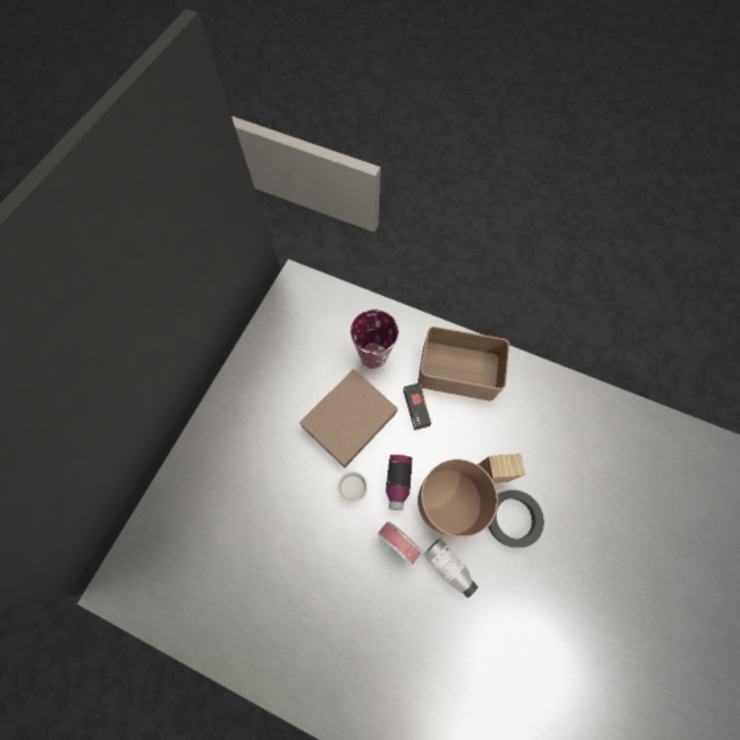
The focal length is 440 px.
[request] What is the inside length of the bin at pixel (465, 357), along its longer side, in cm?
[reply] 17.1 cm
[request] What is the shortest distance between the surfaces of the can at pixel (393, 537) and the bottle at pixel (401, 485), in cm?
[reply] 2.5 cm
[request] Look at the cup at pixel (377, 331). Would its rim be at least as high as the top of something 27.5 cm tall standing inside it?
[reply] No
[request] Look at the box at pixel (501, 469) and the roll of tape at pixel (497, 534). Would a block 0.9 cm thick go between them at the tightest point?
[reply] Yes
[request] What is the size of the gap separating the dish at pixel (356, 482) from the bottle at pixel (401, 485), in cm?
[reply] 3.4 cm
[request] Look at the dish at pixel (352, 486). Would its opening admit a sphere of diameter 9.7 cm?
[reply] No
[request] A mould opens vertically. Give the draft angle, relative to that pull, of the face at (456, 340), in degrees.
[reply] 1°
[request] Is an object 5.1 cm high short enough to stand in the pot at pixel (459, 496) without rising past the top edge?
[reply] Yes
